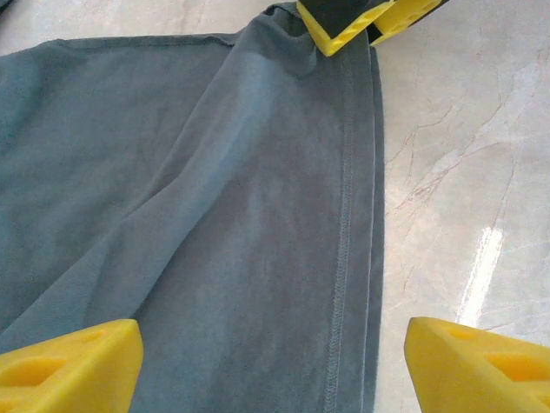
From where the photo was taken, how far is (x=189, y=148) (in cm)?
24.9

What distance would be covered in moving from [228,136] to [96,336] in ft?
0.623

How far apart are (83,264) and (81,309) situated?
29 mm

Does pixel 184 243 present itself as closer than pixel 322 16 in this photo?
No

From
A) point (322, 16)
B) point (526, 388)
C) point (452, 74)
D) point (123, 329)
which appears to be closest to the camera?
point (526, 388)

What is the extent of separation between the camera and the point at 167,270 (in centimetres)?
22.6

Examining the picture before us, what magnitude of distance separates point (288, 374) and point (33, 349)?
0.160m

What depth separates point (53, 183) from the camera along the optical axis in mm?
251

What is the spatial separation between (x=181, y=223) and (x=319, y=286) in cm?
10.1

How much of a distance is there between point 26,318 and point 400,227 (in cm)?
24.5

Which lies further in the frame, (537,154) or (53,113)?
(53,113)

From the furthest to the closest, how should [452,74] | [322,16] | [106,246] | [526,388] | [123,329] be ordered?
[452,74] → [106,246] → [322,16] → [123,329] → [526,388]

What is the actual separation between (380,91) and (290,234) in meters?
0.125

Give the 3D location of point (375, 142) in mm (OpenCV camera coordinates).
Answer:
(71, -45, 241)

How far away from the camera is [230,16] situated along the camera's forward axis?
28.4 cm

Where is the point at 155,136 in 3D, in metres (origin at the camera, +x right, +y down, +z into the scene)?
(-0.090, -0.053, 0.256)

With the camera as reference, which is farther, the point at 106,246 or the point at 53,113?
the point at 53,113

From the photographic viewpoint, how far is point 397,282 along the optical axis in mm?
215

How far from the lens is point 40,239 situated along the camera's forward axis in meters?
0.240

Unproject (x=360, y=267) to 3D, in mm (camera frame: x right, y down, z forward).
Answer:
(54, 39, 217)

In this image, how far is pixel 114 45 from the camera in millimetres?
284

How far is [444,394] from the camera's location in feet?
0.246

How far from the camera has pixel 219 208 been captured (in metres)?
0.235
